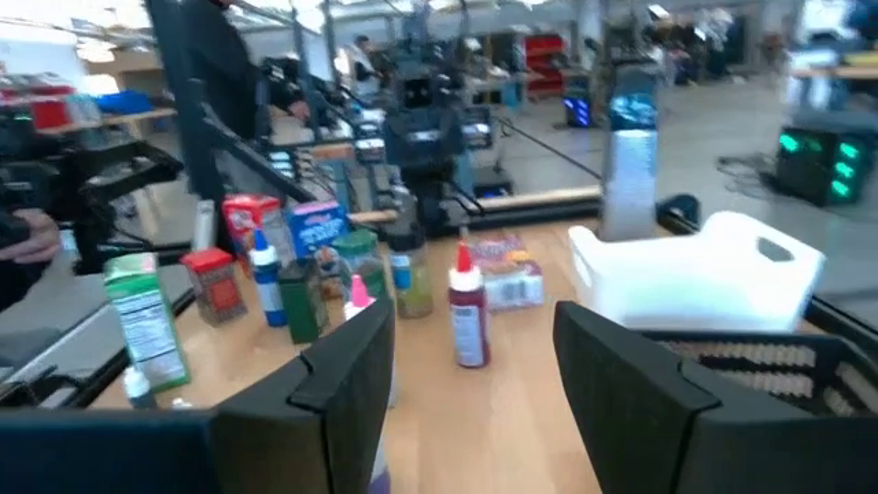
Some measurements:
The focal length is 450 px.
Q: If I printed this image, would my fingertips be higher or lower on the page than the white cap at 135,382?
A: Higher.
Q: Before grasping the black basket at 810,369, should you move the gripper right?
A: Yes.
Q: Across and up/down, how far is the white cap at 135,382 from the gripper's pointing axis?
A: Left: 28.4cm and down: 20.1cm.
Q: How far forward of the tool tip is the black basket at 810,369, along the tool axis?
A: 18.0cm.
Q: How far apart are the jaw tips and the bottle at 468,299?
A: 29.1cm.
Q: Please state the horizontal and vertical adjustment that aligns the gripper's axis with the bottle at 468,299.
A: Right: 1.6cm and down: 13.0cm.
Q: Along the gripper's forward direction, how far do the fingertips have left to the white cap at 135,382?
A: 23.4cm.
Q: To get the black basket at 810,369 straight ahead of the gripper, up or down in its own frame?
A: Down.
